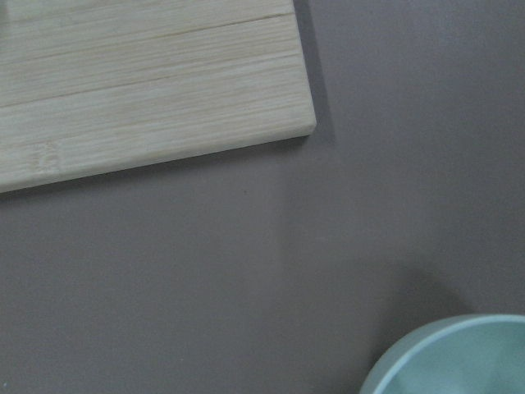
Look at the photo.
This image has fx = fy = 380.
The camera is 21.7 centimeters above the table.
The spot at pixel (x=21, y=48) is 1.5 centimeters above the table.
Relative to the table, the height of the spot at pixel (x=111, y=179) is 0.0 centimeters.
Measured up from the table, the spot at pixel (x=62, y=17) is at 1.5 centimeters.
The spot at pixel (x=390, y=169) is 0.0 centimeters above the table.
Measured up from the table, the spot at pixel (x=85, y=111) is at 1.5 centimeters.
